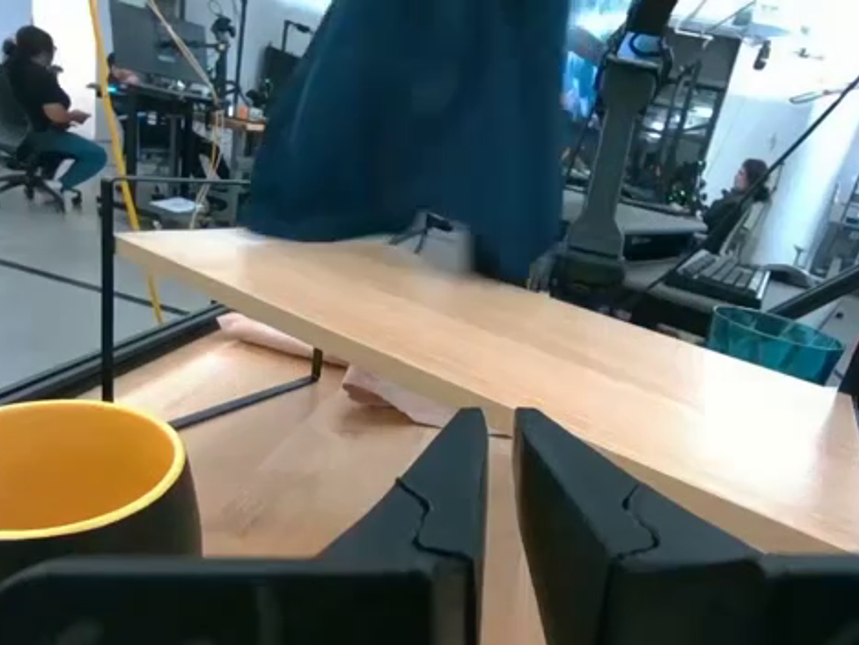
**Question for the scene: gripper goes 63mm ahead in its facing direction — is the dark mug at <44, 479> still beyond it? (yes/no)**
yes

**Figure out whether the dark mug at <44, 479> lies left or right of the hand.**
left

